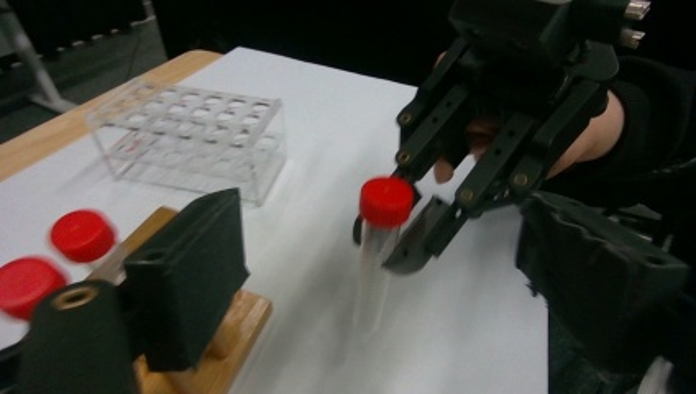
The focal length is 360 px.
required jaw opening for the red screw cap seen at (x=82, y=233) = 2 centimeters
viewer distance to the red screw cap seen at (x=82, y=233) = 14 centimeters
